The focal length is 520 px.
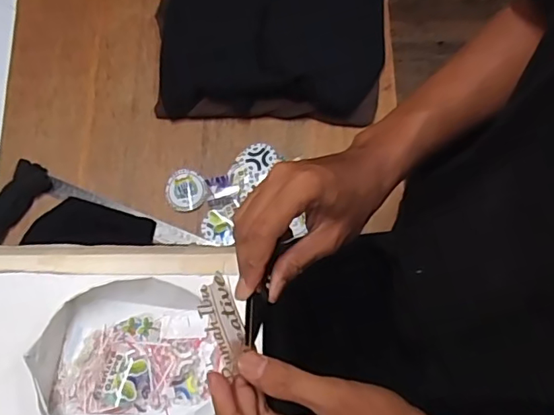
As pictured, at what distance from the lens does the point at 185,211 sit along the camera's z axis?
763 mm

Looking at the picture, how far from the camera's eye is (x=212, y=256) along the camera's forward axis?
58.2 centimetres

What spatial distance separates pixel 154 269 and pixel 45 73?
0.43m

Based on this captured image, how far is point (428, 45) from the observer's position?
169.7cm

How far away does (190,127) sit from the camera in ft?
2.62

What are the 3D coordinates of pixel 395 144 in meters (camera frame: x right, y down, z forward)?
(0.094, -0.050, 0.408)

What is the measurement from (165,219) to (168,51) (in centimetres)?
25.5

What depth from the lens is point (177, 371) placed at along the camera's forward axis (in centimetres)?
53.6

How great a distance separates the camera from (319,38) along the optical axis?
2.765 ft

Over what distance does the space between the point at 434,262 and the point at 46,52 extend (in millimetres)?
692

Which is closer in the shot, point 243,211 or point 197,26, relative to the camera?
point 243,211

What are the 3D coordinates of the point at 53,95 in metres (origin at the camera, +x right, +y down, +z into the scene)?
(-0.347, -0.175, 0.814)

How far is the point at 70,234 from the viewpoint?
0.74 m

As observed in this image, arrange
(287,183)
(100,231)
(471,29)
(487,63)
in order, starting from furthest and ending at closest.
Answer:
(471,29)
(100,231)
(487,63)
(287,183)

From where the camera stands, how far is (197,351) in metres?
0.55

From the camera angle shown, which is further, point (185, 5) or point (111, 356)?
point (185, 5)

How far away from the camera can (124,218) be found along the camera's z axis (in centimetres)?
75.8

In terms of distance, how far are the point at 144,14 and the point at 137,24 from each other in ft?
0.07

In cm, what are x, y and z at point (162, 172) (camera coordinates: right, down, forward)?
(-17.2, -5.3, 78.0)

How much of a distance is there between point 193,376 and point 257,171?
13.23 inches

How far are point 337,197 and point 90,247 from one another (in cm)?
34.5

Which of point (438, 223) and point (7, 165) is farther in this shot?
point (7, 165)

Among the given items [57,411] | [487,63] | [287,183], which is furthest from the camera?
[57,411]
